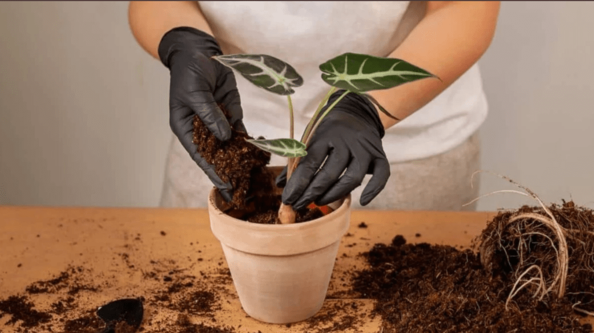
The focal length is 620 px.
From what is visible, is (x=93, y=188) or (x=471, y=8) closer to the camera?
(x=471, y=8)

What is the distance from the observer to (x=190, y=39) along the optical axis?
1.15 metres

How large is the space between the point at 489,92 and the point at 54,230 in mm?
1618

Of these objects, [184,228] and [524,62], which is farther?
[524,62]

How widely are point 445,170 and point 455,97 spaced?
19 cm

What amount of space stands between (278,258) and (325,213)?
0.15m

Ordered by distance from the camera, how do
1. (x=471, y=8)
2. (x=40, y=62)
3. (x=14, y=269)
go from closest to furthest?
(x=14, y=269)
(x=471, y=8)
(x=40, y=62)

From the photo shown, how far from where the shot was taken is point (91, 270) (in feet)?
3.70

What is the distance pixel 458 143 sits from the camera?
156 centimetres

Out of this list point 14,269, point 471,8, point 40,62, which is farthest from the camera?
point 40,62

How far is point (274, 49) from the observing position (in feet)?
4.96

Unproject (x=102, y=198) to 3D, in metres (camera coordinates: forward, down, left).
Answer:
(2.35, 0.12, 0.74)

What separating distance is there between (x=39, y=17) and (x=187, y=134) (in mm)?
1345

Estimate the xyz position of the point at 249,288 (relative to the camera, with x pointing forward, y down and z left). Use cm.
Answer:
(95, 19, 7)

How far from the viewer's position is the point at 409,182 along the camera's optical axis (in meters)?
1.55

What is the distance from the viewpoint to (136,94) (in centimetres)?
224

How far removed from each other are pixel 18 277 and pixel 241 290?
43 cm

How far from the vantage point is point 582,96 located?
2193 mm

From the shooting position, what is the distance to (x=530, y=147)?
2.31 m

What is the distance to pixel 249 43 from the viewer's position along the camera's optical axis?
152 cm

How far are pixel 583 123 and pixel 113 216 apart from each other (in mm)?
1713

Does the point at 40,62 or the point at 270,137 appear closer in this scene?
the point at 270,137

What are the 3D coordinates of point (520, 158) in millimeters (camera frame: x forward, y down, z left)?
(2328, -32, -844)
